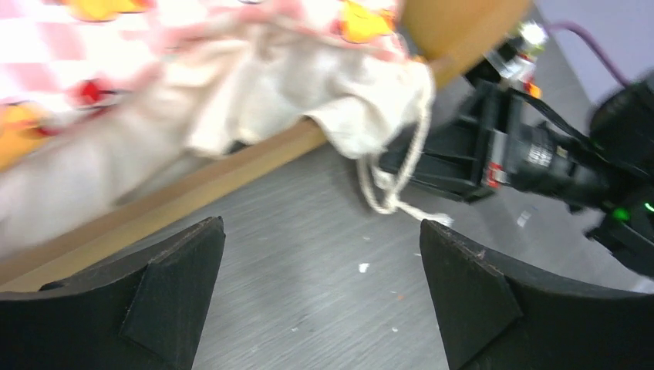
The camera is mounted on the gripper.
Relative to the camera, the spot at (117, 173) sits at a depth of 6.6 inches.
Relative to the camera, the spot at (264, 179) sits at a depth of 11.7 inches.
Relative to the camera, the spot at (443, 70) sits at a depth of 11.5 inches.
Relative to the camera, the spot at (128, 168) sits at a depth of 6.7 inches.
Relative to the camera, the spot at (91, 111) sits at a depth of 5.1 inches.
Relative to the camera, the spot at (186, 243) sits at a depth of 4.4 inches.
